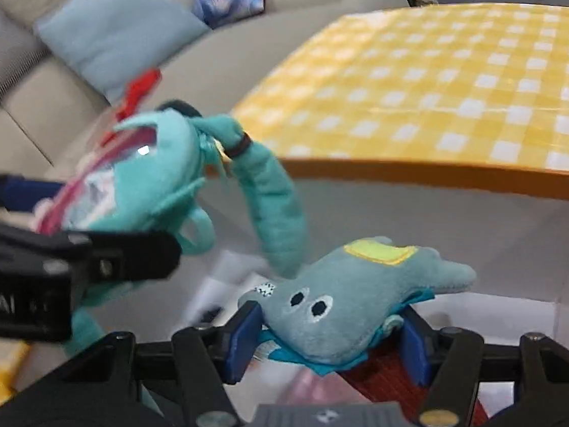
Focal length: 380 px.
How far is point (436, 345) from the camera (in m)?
0.095
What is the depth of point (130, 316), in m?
0.259
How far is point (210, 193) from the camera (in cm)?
26.9
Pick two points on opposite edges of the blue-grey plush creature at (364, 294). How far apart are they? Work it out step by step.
True span: about 6.7 cm
Edges: (277, 338), (441, 257)
Apparent span = sqrt((441 - 277)^2 + (338 - 257)^2) = 183 px
